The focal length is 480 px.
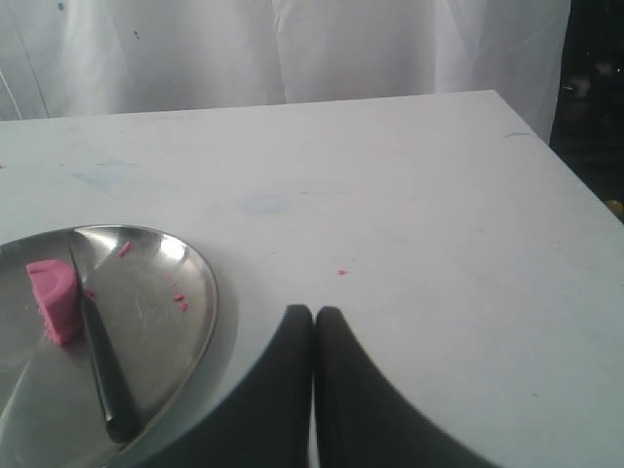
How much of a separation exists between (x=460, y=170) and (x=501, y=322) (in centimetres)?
21.8

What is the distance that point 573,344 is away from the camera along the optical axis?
0.313m

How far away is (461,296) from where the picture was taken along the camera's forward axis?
1.168 ft

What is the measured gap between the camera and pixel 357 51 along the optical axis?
71.5cm

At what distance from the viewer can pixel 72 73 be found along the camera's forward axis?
2.460ft

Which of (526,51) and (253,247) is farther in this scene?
(526,51)

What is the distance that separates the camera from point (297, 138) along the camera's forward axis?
0.610 metres

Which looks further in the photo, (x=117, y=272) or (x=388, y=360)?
(x=117, y=272)

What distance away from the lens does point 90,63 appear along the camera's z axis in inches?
29.06

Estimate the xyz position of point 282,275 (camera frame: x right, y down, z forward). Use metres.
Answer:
(-0.023, 0.051, 0.391)

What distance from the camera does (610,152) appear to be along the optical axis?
5.696 feet

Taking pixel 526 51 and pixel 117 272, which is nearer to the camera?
pixel 117 272

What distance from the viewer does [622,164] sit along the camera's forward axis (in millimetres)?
1689

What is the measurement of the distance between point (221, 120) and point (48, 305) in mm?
404

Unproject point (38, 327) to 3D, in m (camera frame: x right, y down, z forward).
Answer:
(-0.201, 0.085, 0.359)

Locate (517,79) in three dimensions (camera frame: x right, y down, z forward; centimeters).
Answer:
(30.6, -19.7, 71.9)

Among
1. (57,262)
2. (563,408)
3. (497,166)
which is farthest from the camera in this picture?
(497,166)

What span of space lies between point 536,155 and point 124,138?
51.5 cm

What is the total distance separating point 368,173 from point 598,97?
1.539m

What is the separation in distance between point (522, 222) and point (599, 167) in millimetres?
1511

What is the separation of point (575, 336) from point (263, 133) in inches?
17.13

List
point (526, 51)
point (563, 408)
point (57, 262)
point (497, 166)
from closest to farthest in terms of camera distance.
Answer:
point (563, 408)
point (57, 262)
point (497, 166)
point (526, 51)

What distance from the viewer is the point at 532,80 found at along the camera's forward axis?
71.9 cm
